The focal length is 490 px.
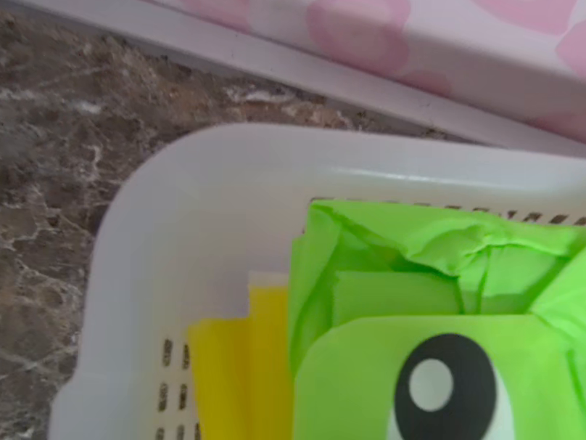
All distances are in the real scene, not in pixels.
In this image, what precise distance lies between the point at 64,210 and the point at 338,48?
0.460 ft

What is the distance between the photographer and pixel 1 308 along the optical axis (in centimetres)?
21.4

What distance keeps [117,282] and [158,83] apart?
0.149m

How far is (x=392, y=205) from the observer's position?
0.126 m

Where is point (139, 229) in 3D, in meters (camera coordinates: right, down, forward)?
(-0.032, 0.003, 0.123)

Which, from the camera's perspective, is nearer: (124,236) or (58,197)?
(124,236)

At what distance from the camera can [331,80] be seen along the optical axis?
26.3 centimetres

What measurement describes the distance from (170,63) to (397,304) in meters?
0.181

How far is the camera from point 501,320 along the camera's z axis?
10.4 cm

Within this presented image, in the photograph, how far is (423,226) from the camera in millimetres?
122

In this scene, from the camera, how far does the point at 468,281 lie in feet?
0.381

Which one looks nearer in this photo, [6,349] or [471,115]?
[6,349]

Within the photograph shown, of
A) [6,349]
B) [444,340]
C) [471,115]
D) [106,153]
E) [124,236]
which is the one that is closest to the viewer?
[444,340]

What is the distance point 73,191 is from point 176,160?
0.398 feet

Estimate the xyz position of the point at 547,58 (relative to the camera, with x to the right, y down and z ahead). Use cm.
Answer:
(12.6, -7.6, 22.7)

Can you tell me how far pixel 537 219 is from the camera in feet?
0.459

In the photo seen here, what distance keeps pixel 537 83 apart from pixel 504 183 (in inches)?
5.43

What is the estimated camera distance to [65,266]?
0.221 meters

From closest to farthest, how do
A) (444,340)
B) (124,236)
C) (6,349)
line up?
(444,340), (124,236), (6,349)

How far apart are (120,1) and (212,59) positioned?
1.80 inches

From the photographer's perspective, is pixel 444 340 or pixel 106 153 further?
pixel 106 153

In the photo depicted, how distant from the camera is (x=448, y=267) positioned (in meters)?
0.118

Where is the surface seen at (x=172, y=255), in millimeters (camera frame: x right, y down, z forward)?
(-26, 8, 124)
